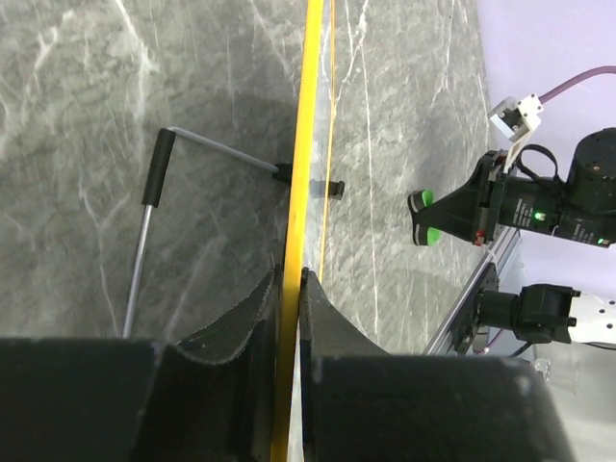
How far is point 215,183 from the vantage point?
285mm

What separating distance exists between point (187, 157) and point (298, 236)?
174 millimetres

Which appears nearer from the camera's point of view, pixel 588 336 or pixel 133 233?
pixel 133 233

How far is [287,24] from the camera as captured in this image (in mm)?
332

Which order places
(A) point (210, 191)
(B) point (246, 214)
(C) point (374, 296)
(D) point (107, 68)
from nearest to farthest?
(D) point (107, 68) < (A) point (210, 191) < (B) point (246, 214) < (C) point (374, 296)

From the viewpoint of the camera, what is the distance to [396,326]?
481 millimetres

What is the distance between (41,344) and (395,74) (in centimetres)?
49.0

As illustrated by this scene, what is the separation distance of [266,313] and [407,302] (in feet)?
1.414

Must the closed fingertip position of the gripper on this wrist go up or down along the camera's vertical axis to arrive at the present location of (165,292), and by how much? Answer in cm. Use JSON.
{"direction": "down", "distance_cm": 2.3}

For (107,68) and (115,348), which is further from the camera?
(107,68)

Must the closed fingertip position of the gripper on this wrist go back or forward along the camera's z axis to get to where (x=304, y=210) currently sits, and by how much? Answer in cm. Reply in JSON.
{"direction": "back", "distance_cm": 2.4}

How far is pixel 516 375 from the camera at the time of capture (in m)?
0.034

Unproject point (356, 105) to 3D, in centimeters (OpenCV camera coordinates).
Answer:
(5.4, -13.8, 40.6)

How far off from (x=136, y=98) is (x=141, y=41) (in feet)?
0.124

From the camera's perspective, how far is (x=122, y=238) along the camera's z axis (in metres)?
0.238

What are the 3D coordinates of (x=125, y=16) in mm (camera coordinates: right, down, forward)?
(-114, -136, 234)

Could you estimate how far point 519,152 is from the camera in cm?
39.8

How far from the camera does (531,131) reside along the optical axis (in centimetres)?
38.2

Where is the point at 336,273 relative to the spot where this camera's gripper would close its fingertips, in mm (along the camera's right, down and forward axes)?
(37, 24, 241)

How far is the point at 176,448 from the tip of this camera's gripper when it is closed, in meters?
0.106

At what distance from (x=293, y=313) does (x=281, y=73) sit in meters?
0.266

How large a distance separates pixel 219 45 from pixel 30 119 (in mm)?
142

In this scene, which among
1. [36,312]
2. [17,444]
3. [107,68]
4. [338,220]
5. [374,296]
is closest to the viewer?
[17,444]

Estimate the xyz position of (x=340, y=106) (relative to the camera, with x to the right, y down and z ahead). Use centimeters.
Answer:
(3.5, -13.1, 38.8)

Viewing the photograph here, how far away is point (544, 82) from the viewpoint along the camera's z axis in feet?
2.222

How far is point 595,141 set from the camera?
329mm
